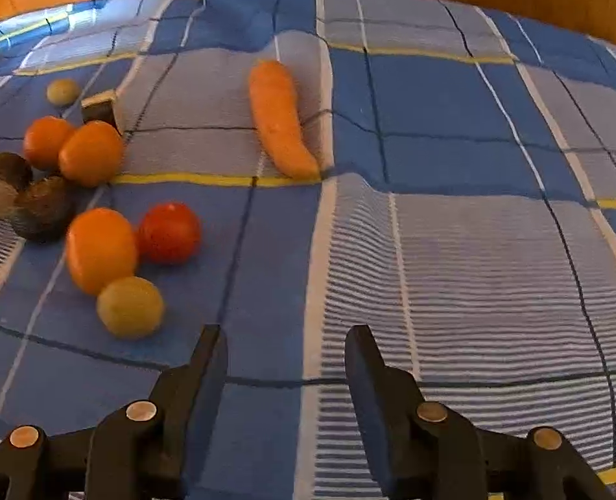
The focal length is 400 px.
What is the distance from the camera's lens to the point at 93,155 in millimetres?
198

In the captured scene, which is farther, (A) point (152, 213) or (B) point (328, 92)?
(B) point (328, 92)

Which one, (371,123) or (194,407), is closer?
(194,407)

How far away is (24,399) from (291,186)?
0.555 ft

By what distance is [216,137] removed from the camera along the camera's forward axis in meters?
0.237

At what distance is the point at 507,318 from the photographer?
0.519 ft

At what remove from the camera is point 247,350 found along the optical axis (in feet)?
0.500

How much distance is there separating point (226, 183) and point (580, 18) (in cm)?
52.1

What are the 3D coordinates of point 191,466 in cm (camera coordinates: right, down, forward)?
(-2.4, 4.8, 7.5)

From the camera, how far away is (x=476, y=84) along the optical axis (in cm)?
27.1

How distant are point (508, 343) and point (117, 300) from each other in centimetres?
16.2

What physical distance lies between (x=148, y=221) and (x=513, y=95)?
272mm

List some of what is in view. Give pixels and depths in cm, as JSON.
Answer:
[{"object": "small yellow-green fruit", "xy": [131, 306], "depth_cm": 14.5}, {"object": "carrot", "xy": [279, 120], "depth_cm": 21.7}, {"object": "red tomato", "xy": [168, 232], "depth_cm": 16.8}]

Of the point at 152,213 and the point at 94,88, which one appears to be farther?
the point at 94,88

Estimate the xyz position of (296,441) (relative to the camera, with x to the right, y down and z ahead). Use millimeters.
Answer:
(-3, 68, 130)

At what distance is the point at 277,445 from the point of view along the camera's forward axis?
129mm

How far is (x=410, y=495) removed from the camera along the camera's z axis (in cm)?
6.6

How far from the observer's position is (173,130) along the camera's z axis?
0.244m
